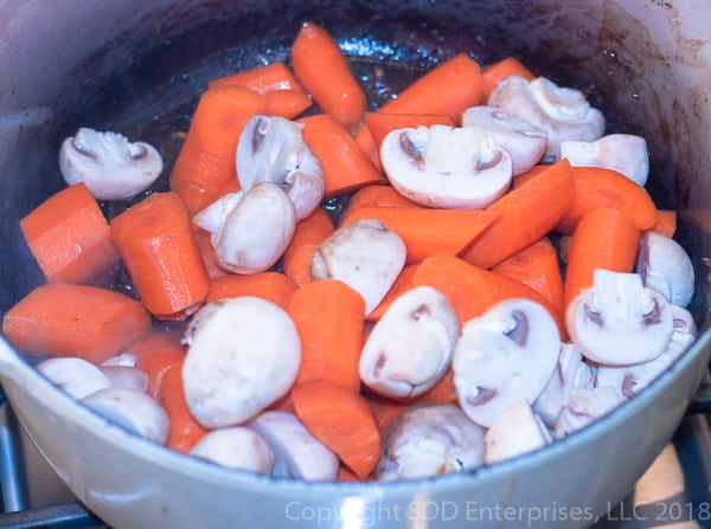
The longest visible dimension of the white mushroom at (x=446, y=166) is 4.5 cm.
End to end, the chopped carrot at (x=428, y=227) spans about 4.8 cm.
Measured point to point, the chopped carrot at (x=428, y=227) and the white mushroom at (x=446, y=166) are 2.4 cm apart.
